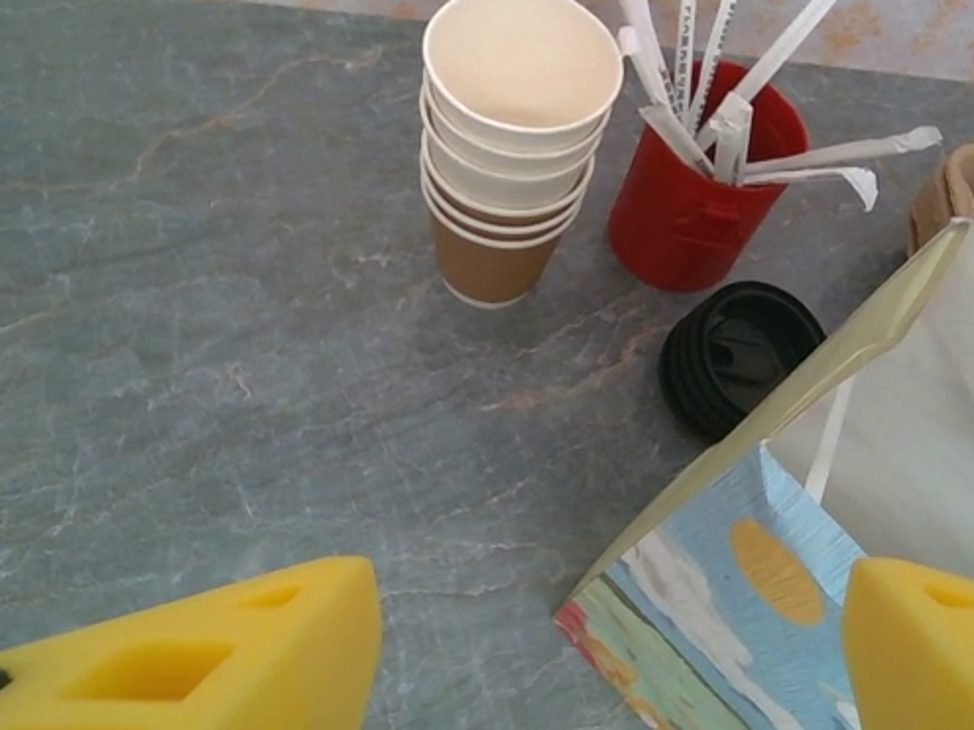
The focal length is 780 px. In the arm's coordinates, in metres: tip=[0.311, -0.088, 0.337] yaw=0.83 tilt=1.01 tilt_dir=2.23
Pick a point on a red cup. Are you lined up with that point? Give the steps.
Red cup: at (681, 225)
Where the gripper would land, going straight down: (444, 718)
Gap right in the picture ≈ 0.105 m
Gap up in the picture ≈ 0.252 m
Picture right, in the arm's axes = (cos(yaw), sin(yaw)) = (cos(0.83), sin(0.83)) = (0.675, 0.738)
Picture up, in the arm's axes = (-sin(yaw), cos(yaw)) = (-0.738, 0.675)
Move = gap right × picture right + gap up × picture up = 0.105 × (0.675, 0.738) + 0.252 × (-0.738, 0.675) = (-0.115, 0.248) m
Goal = tip + move = (0.311, -0.088) + (-0.115, 0.248) = (0.196, 0.160) m
Length of the move = √((-0.115)² + 0.248²) = 0.273 m
Lined up (within 0.02 m)? 0.273 ≥ 0.02, so no
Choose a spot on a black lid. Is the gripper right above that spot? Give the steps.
Black lid: at (752, 333)
Where the gripper would land, going straight down: (444, 718)
Gap right in the picture ≈ 0.159 m
Gap up in the picture ≈ 0.206 m
Picture right, in the arm's axes = (cos(yaw), sin(yaw)) = (cos(0.83), sin(0.83)) = (0.675, 0.738)
Picture up, in the arm's axes = (-sin(yaw), cos(yaw)) = (-0.738, 0.675)
Move = gap right × picture right + gap up × picture up = 0.159 × (0.675, 0.738) + 0.206 × (-0.738, 0.675) = (-0.045, 0.256) m
Goal = tip + move = (0.311, -0.088) + (-0.045, 0.256) = (0.266, 0.168) m
Length of the move = √((-0.045)² + 0.256²) = 0.260 m
Lined up (within 0.02 m)? 0.260 ≥ 0.02, so no
